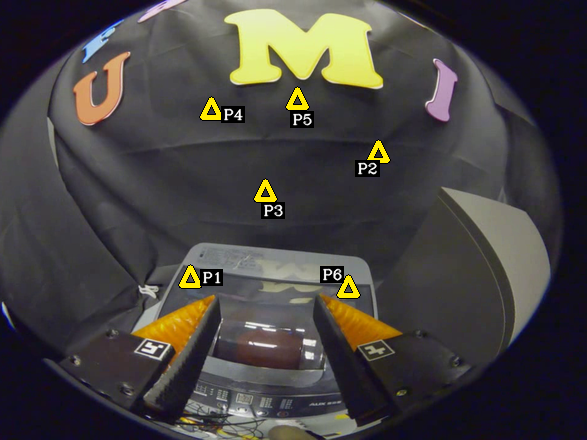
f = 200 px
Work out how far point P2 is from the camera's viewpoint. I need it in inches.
19.3 in.
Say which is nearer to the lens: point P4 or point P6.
Point P6.
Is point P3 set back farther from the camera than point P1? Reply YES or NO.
YES.
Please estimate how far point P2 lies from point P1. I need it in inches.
22.5 in.
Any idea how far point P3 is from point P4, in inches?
12.1 in.
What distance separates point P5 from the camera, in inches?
14.9 in.
